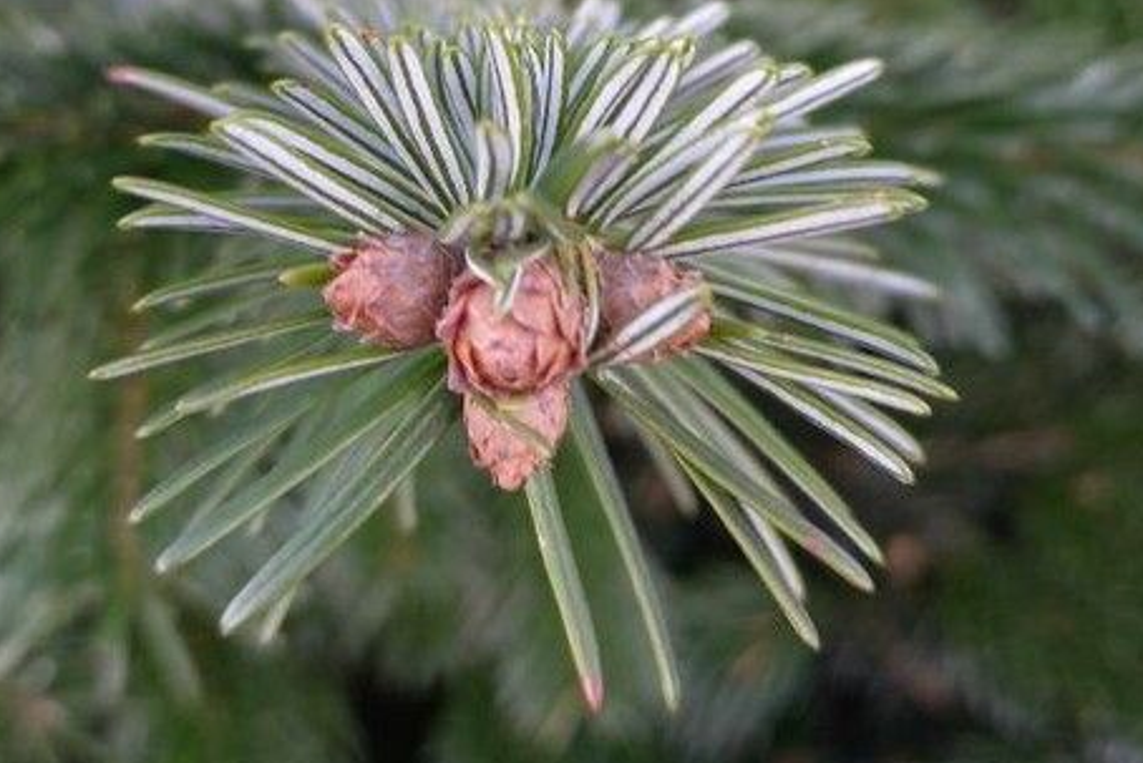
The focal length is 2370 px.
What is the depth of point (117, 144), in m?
0.17
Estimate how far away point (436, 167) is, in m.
0.13
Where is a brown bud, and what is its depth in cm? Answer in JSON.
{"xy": [514, 333], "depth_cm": 12.1}
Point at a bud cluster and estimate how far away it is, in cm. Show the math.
Pixel: (502, 338)
Edges: (326, 303), (693, 343)
Apparent size = sqrt((693 - 326)^2 + (343 - 303)^2) = 369 px
Actual size: about 1.9 cm
Distance = focal length * actual size / apparent size = 2370 * 1.9 / 369 = 12.2 cm
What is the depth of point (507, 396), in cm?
12.2
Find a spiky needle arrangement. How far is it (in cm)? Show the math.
Pixel: (527, 288)
Edges: (149, 295), (927, 356)
Apparent size = sqrt((927 - 149)^2 + (356 - 295)^2) = 780 px
Actual size: about 4.2 cm
Distance = focal length * actual size / apparent size = 2370 * 4.2 / 780 = 12.8 cm
